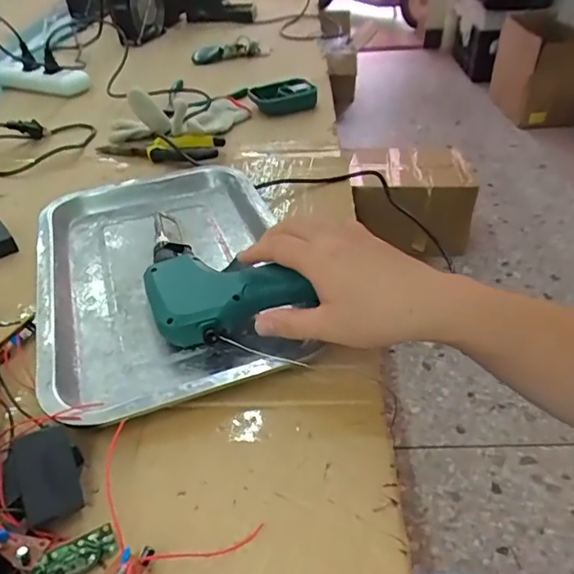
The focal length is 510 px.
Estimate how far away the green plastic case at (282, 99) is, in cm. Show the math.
Opposite edges: (253, 102), (317, 89)
Actual size ≈ 9.3 cm
Size in pixels = √((317 - 253)² + (102 - 89)²) = 65 px
Distance from the camera = focal length × actual size / size in pixels = 510 × 9.3 / 65 = 73.0 cm
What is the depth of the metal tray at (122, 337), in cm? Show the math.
Opposite edges: (159, 177), (159, 408)
Actual size ≈ 19.8 cm
Size in pixels = 408 - 177 = 231 px
Distance from the camera = focal length × actual size / size in pixels = 510 × 19.8 / 231 = 43.7 cm
